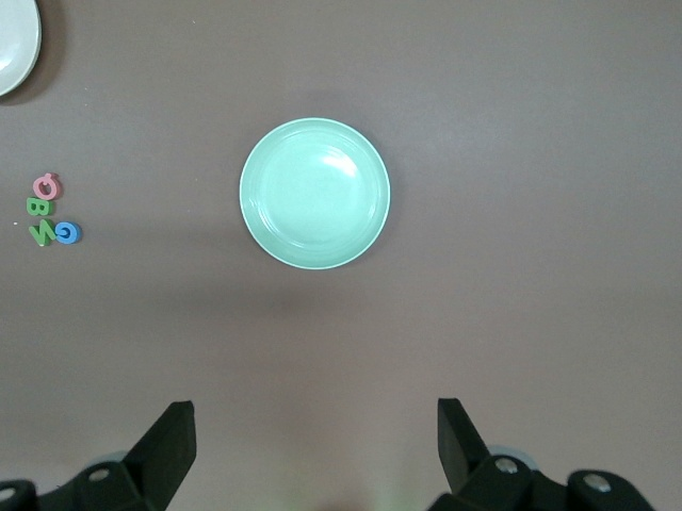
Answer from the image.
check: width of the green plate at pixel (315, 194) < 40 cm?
Yes.

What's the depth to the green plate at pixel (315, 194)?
0.562 m, roughly.

